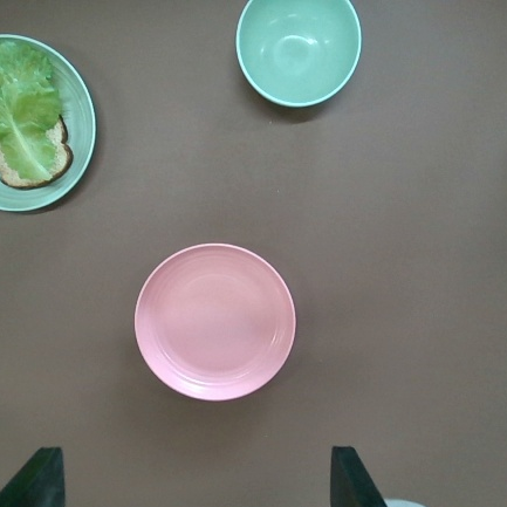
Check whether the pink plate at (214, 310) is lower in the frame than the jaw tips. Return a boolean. False
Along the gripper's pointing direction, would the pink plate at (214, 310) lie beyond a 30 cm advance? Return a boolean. True
